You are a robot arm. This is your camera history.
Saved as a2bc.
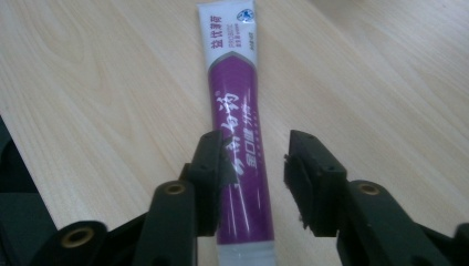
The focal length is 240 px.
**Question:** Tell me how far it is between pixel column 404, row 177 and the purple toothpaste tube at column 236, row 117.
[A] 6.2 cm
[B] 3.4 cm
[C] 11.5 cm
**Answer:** C

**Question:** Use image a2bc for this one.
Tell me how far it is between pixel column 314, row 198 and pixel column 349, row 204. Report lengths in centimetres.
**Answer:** 1.1 cm

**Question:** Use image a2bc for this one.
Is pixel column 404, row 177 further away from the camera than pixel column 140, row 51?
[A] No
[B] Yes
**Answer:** A

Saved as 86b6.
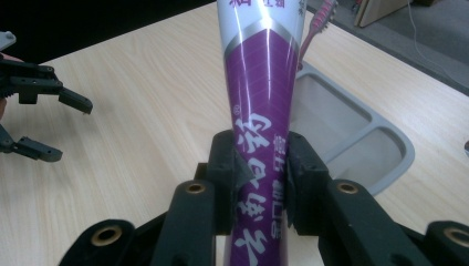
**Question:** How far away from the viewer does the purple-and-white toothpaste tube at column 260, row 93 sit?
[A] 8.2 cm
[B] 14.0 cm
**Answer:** A

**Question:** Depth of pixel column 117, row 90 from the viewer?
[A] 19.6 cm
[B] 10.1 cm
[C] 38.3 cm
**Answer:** C

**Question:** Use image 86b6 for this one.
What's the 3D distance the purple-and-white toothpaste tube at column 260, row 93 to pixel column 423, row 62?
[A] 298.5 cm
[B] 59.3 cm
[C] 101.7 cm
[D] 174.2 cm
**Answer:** D

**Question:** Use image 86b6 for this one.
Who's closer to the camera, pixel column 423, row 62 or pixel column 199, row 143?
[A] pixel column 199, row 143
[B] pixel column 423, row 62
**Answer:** A

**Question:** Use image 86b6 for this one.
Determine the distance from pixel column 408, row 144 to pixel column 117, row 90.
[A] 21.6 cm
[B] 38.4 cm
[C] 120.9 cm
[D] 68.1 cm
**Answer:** B

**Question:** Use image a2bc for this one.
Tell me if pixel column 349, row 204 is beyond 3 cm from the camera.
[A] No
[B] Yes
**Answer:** B

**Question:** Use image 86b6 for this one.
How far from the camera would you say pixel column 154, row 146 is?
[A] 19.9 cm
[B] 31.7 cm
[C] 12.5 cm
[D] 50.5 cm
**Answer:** B

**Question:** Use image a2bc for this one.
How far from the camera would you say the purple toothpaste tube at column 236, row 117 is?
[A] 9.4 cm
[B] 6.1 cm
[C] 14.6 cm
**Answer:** C

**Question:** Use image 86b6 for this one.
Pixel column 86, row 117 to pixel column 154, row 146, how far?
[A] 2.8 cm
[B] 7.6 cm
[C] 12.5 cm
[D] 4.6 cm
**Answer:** C

